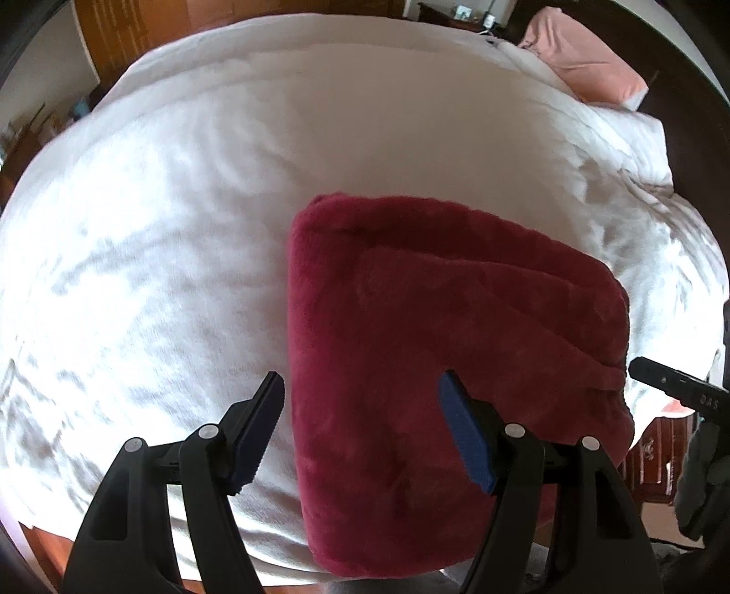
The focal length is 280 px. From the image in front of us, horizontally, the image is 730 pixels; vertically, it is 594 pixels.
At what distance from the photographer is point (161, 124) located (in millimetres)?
252

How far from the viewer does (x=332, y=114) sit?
0.28 meters

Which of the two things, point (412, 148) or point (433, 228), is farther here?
point (412, 148)

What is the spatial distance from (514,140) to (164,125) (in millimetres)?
501

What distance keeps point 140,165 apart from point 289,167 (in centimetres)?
20.7

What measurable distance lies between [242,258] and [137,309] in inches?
4.88

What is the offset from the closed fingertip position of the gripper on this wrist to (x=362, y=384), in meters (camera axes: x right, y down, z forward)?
(0.000, 0.011, 0.028)

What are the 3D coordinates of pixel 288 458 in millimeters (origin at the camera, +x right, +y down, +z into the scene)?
(-60, 124, 198)

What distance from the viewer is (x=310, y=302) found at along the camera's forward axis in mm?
168

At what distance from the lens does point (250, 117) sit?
26.6 centimetres

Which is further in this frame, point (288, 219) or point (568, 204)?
point (568, 204)

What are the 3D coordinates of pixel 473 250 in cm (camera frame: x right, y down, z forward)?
(8.1, -3.9, 19.4)

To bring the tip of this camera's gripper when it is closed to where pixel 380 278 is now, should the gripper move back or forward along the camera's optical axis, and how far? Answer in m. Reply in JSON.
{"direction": "forward", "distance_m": 0.039}

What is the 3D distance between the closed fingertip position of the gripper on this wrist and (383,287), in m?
0.06

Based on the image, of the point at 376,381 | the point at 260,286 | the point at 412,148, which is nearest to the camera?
the point at 376,381

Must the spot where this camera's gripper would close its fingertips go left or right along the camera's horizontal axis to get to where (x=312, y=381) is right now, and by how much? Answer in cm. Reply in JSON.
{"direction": "left", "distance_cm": 2.9}

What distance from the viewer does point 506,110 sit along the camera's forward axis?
345 mm

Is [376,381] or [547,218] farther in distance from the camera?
[547,218]

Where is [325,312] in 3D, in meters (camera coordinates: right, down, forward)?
(-0.022, 0.005, 0.167)

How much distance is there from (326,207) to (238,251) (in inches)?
4.17

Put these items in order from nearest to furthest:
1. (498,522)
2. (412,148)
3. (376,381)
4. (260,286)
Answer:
(498,522), (376,381), (260,286), (412,148)

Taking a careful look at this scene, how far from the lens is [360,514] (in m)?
0.14

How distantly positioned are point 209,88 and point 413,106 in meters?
0.30

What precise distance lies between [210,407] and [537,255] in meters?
0.30

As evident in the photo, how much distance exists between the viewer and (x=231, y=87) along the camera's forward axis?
0.28 meters

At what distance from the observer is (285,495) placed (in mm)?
189

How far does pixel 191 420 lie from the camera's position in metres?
0.19
